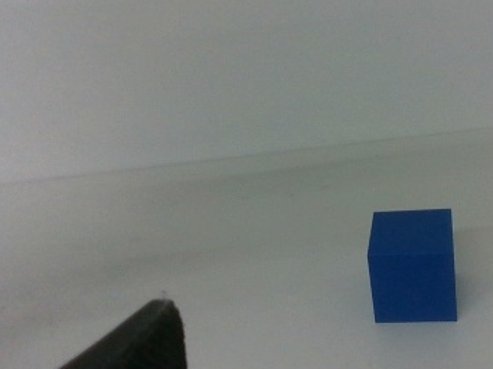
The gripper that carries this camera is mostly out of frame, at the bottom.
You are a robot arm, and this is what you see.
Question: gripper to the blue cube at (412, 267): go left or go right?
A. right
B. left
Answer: A.

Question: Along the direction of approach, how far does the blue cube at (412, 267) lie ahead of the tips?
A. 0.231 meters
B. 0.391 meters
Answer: A.

